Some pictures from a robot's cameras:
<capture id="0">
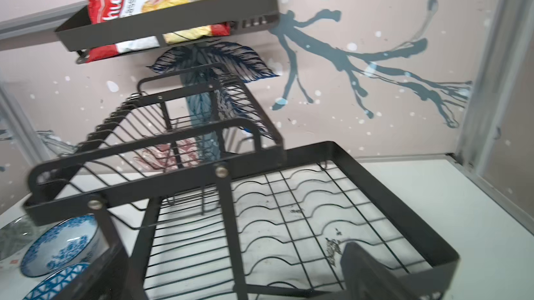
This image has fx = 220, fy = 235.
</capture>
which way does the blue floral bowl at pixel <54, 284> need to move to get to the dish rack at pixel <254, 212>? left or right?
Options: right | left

right

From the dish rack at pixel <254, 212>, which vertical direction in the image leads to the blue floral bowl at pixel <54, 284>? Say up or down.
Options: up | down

down

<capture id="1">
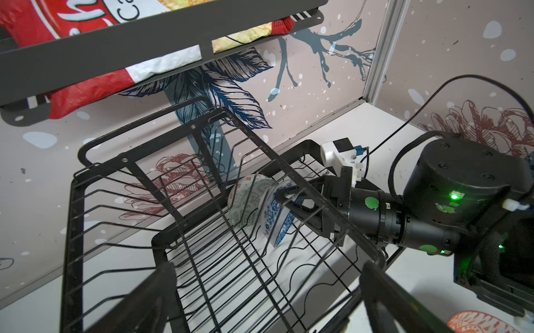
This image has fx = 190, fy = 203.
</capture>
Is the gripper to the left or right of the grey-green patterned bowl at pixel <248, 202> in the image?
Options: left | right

right

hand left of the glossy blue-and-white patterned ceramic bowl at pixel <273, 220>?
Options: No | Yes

Yes

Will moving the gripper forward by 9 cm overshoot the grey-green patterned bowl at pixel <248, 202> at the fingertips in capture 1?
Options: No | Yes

No

